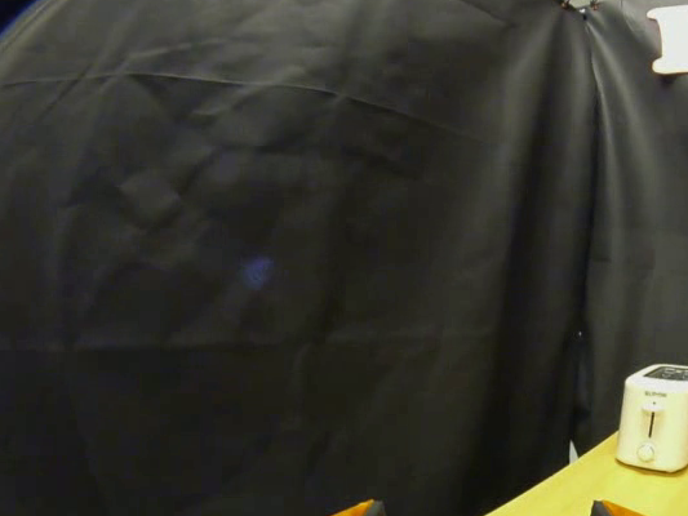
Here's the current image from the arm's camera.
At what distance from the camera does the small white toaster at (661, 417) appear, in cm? 36 cm
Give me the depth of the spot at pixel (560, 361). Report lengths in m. 0.64 m
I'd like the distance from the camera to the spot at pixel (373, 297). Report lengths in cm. 50 cm
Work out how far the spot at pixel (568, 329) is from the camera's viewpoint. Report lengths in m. 0.66 m
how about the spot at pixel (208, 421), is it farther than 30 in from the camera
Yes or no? no
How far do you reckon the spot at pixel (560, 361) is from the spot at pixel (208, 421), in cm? 60 cm
